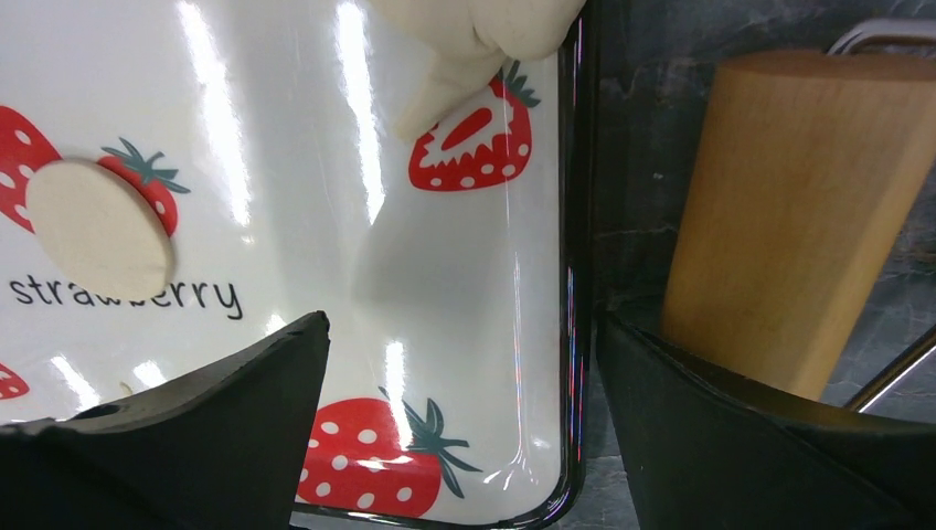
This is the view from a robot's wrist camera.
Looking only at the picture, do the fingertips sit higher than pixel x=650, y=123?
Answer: no
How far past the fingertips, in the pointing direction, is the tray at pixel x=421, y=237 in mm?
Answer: about 22 millimeters
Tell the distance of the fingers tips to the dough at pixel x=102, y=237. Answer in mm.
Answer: about 141 millimeters
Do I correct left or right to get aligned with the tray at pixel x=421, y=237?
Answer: left
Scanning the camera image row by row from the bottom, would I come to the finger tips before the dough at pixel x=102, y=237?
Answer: yes
